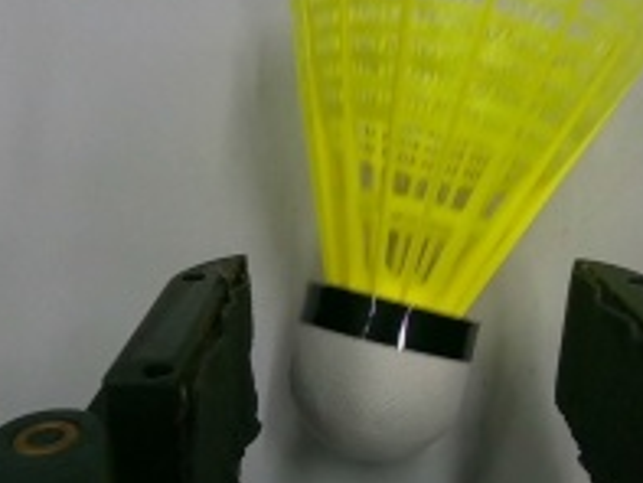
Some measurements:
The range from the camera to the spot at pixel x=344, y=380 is 3.8 inches.
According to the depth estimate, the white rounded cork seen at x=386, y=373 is 3.7 inches from the camera.
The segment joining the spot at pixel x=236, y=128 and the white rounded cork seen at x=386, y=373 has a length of 2.5 inches.
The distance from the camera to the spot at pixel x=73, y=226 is 5.3 inches.
